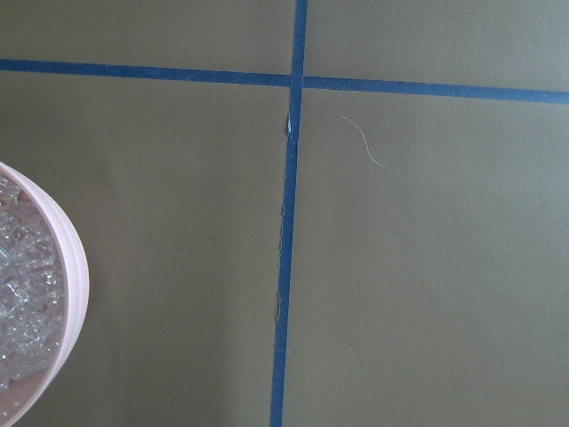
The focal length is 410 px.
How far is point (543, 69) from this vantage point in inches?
13.84

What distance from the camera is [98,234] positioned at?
346 mm

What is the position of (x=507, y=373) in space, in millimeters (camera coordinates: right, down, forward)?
(188, 137, 348)

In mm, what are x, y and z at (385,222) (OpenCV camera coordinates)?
(85, 9, 349)

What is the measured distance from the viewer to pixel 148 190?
34.7 cm

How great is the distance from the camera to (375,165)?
34.9 centimetres

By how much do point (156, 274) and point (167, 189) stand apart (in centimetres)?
7.2

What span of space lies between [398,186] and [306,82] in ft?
0.388

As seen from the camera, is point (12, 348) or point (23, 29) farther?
point (23, 29)

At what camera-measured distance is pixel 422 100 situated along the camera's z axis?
0.350 metres

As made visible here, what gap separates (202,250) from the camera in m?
0.347

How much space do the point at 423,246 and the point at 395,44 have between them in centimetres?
17.4

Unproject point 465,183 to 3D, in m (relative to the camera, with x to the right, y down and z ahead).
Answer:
(0.153, -0.024, 0.350)

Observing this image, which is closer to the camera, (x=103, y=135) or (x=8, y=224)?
(x=8, y=224)

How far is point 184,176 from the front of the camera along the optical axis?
1.140 ft

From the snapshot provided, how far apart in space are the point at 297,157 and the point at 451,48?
161 millimetres

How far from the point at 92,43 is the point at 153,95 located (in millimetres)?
69

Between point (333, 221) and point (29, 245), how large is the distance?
235 mm

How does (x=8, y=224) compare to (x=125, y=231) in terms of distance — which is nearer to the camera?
(x=8, y=224)

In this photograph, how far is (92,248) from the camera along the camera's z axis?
0.346 meters

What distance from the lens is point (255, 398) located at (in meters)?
0.346
